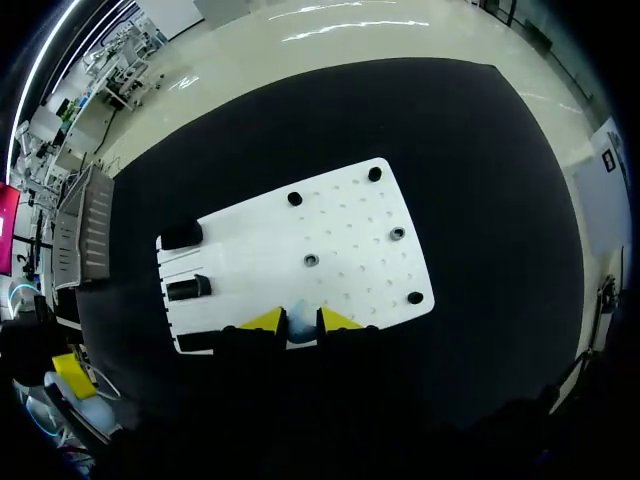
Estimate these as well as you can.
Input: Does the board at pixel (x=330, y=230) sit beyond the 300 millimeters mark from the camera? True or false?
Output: false
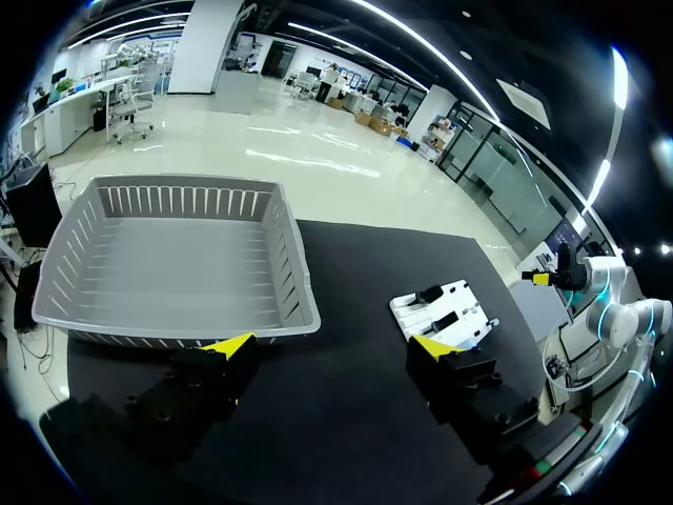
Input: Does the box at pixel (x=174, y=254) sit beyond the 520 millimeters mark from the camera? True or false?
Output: false
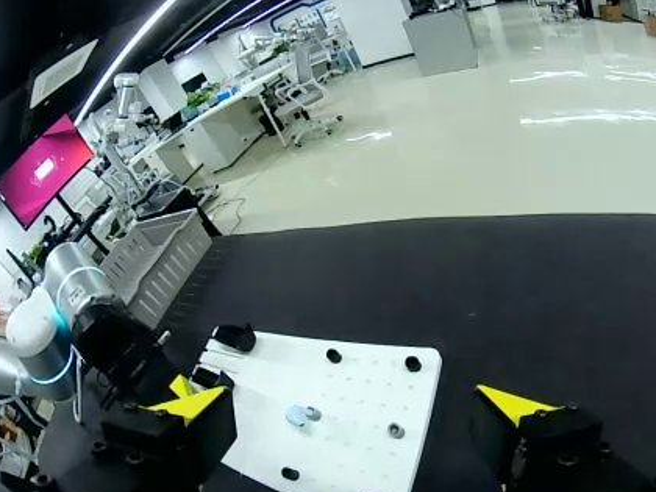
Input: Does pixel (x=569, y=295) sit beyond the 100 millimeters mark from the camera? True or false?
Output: true
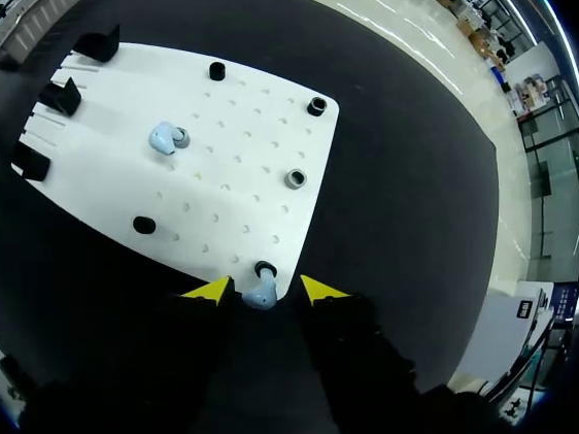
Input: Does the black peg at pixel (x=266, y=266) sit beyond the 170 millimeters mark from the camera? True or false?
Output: false
